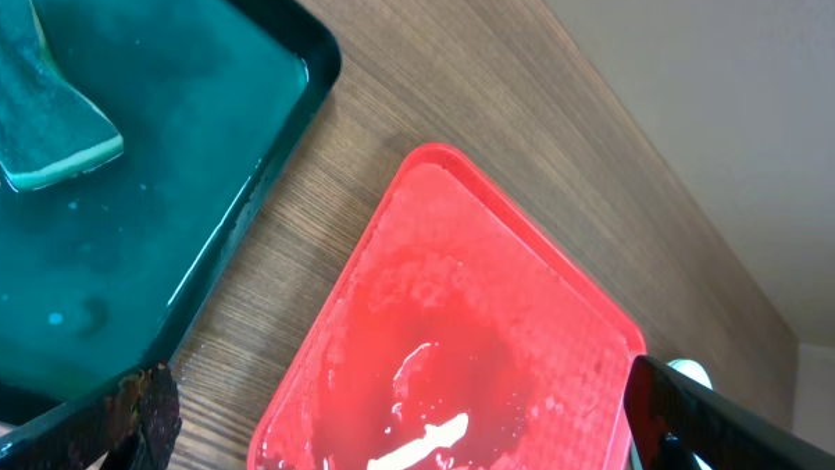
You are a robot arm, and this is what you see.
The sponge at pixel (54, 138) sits 22.3 centimeters from the gripper's fingertips.
